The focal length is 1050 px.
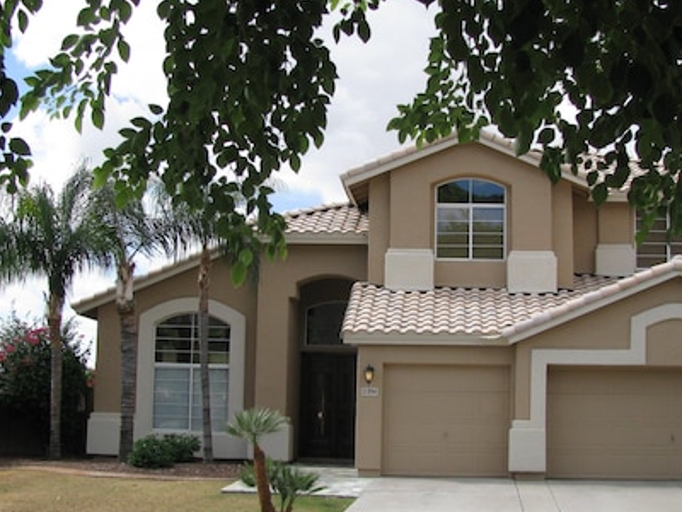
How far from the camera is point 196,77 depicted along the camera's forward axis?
19.1ft

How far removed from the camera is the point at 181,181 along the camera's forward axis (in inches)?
255

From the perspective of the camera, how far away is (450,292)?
21.5 metres

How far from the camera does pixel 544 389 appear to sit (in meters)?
19.0

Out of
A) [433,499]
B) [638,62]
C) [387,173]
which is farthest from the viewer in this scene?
[387,173]

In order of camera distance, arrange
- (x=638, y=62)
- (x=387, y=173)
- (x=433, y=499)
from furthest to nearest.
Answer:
(x=387, y=173) > (x=433, y=499) > (x=638, y=62)

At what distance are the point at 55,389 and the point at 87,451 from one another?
1628 millimetres

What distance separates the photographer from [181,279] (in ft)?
76.6

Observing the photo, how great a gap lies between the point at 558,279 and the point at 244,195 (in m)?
15.9

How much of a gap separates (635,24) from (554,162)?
1.57m

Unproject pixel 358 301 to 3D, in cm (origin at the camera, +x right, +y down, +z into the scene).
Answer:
(36, 90, 2089)

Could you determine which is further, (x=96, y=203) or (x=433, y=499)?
(x=96, y=203)

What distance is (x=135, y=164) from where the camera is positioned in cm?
642

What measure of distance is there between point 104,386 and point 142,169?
57.7 feet

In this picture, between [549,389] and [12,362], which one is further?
[12,362]

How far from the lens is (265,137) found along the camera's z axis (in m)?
6.13

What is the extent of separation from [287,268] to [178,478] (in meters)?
5.38

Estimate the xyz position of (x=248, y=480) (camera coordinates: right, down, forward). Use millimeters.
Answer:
(-1321, 3190, 14822)

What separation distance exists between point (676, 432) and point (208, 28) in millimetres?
15851

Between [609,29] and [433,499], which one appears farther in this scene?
[433,499]

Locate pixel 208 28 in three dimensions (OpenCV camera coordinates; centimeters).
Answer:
(-67, -116, 536)

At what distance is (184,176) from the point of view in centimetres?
668

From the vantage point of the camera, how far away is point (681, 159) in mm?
5161
